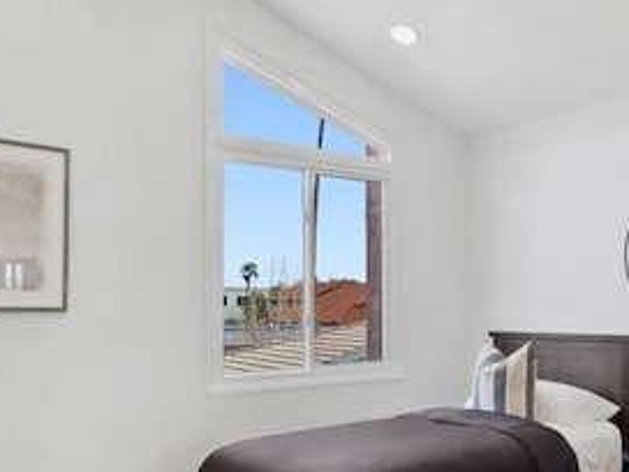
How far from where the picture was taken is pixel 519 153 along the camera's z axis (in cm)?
443

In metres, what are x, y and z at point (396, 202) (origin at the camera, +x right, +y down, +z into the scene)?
(0.55, -0.21, 4.53)

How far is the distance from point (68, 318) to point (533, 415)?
2.42m

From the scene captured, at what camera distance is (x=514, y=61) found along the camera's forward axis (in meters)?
3.78

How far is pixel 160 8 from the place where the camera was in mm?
3835

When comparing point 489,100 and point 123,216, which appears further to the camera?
point 489,100

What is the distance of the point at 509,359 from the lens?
12.1 ft

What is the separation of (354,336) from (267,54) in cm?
175

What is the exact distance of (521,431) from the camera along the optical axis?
3.12 meters

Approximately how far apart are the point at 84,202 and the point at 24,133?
385 millimetres

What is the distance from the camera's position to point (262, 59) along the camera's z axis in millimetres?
4143

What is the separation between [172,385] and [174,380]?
26 millimetres

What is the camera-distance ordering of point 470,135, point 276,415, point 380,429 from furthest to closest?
point 470,135 → point 276,415 → point 380,429

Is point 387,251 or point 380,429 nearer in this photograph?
point 380,429

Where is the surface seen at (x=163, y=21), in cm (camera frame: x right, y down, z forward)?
(-74, -107, 383)

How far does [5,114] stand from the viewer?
338 cm

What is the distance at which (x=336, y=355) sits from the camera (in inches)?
170

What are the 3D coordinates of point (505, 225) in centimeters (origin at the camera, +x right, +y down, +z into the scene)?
(126, -7, 448)

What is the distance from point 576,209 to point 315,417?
198 cm

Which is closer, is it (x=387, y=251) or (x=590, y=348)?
(x=590, y=348)

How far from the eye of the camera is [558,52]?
359cm

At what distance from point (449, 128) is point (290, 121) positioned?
118cm

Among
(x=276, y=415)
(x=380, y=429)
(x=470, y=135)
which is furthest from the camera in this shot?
(x=470, y=135)
